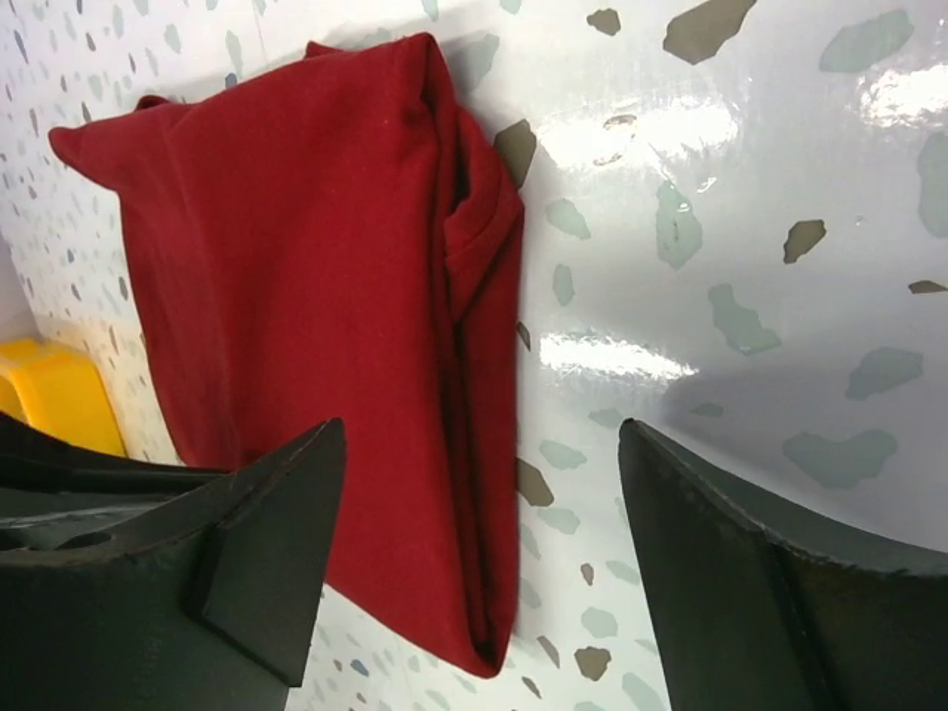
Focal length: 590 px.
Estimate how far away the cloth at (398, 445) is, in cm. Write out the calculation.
True span ≈ 22.2 cm
Opposite edges: (248, 81), (492, 674)
Span in the image = √((492 - 248)² + (674 - 81)²) = 641 px
Distance = focal length × true span / span in the image = 590 × 22.2 / 641 = 20.4 cm
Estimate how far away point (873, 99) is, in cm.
10.4
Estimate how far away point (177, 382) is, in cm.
32.6
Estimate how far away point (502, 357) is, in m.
0.181
